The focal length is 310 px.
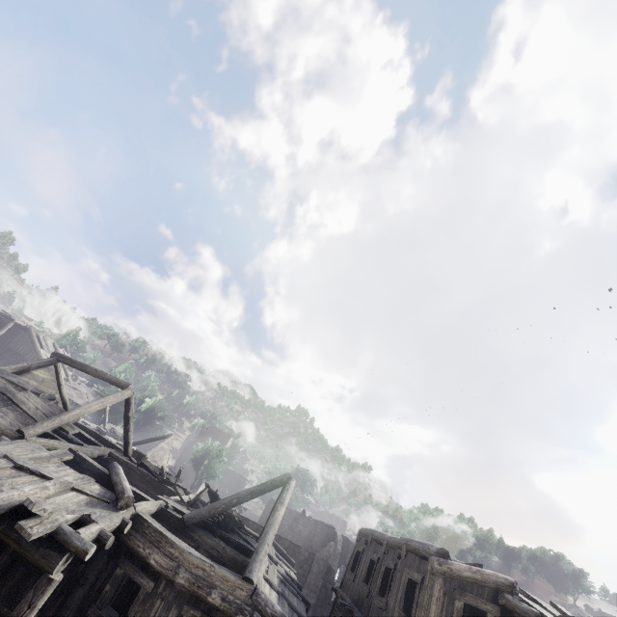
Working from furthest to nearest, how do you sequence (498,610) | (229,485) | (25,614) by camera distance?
(229,485), (498,610), (25,614)

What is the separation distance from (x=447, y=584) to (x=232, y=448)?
5525 cm

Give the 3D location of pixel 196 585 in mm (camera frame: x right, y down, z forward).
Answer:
(-3274, 8079, 8992)

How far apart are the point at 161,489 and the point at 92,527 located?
27.5 feet

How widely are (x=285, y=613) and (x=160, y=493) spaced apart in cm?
887

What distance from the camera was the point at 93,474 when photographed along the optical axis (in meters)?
12.3

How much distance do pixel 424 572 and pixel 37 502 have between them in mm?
10914

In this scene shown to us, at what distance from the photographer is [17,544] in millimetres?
7477

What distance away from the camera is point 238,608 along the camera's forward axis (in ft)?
28.9

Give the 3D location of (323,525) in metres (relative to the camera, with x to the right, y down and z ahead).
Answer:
(2.15, 31.29, 44.41)

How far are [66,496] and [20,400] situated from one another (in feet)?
19.5

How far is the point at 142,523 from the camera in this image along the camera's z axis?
9.73 m

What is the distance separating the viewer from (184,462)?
50406mm

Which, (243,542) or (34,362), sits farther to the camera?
(34,362)

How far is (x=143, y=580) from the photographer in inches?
354

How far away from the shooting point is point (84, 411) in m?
13.0

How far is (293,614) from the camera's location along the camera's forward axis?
1034cm

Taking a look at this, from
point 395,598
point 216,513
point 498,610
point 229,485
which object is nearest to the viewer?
point 498,610

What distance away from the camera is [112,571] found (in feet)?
30.0

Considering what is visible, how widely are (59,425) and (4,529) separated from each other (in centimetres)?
499

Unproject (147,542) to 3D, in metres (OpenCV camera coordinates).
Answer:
(-4.94, 7.20, 9.50)

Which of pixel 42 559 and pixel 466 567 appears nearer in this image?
pixel 42 559

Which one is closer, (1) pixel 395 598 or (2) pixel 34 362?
(1) pixel 395 598
